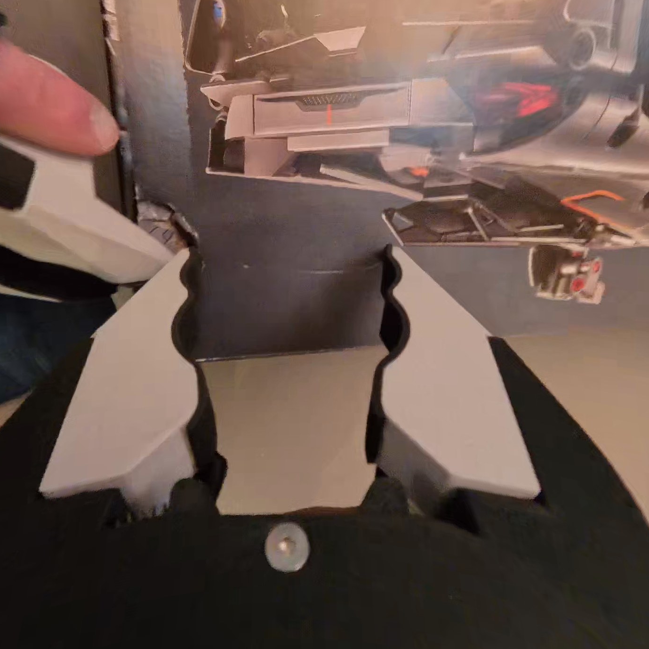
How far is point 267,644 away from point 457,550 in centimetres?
2.6

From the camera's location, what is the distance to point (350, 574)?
0.05m

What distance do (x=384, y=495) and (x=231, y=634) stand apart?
2.7 cm

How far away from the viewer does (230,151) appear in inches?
5.08

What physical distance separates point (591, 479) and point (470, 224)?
0.370 feet

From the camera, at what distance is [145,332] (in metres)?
0.09

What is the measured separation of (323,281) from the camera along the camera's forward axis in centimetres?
15.2

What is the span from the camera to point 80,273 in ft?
0.47

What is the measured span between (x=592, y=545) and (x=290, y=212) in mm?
120

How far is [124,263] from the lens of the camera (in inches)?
4.51

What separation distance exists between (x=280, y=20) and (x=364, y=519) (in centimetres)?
14.8

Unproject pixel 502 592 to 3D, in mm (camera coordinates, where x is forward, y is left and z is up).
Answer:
(52, -21, -32)

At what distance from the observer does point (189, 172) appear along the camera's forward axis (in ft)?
0.42

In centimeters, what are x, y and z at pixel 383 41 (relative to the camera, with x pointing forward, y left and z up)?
(12.9, -2.1, 10.3)

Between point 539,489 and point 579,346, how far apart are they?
0.813 ft

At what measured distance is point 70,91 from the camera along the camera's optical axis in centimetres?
9.1

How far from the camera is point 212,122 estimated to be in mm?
125

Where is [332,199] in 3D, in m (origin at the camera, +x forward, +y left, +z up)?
(0.143, -0.002, 0.049)
